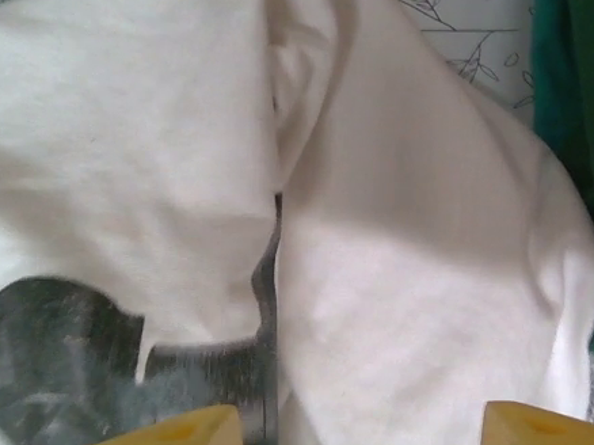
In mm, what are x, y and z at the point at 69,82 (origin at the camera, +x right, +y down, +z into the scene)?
(-73, -46, 180)

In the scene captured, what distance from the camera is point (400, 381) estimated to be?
0.164m

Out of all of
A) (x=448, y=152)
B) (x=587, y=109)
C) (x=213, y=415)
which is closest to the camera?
(x=213, y=415)

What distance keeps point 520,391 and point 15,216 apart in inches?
6.78

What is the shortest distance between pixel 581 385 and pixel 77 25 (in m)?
0.208

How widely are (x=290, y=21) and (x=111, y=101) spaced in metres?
0.063

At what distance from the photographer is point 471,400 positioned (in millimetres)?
160

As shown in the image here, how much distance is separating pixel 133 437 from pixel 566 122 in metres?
0.165

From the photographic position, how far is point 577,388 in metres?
0.158

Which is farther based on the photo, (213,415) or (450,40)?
(450,40)

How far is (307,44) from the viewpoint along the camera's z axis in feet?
0.568

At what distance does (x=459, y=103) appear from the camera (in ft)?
0.573

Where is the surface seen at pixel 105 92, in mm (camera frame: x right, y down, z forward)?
(-61, -42, 178)

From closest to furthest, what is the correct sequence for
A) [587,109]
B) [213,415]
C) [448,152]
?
[213,415] → [587,109] → [448,152]

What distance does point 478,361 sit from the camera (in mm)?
160

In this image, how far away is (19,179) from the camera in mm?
184

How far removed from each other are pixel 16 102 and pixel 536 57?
7.06 inches

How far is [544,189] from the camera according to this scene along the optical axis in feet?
0.567

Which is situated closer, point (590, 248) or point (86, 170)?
point (590, 248)

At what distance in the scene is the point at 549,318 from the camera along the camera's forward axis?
0.518 feet

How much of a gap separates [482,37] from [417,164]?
5.8 cm

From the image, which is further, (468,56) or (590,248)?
(468,56)

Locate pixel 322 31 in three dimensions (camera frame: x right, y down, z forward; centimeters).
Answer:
(0.8, -6.1, 17.1)
